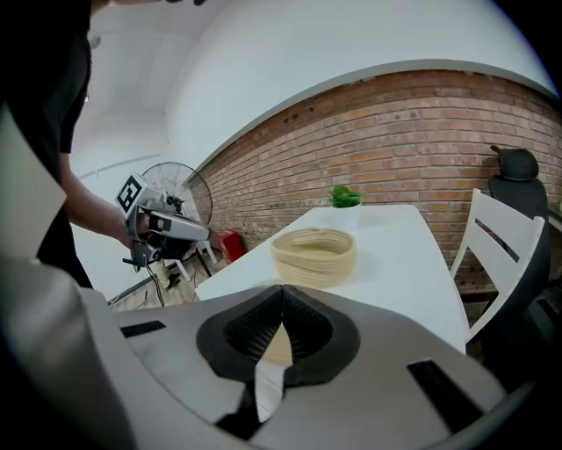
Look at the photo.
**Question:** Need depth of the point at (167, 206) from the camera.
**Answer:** About 8.1 inches.

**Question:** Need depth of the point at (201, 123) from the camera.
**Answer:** About 43.7 inches.

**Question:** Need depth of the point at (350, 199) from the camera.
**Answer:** About 16.7 inches.

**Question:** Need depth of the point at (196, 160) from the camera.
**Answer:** About 56.6 inches.

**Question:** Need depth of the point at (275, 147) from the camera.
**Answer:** About 35.4 inches.

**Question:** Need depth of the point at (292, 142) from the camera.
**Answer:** About 31.9 inches.

